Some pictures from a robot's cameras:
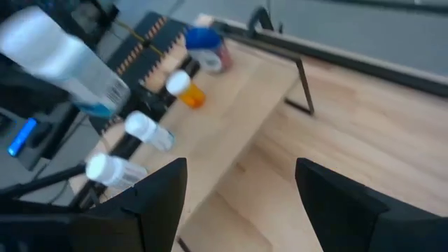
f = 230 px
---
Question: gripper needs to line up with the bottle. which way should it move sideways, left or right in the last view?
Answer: left

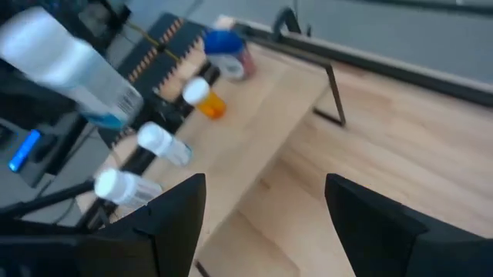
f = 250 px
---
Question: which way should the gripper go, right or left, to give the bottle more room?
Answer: right

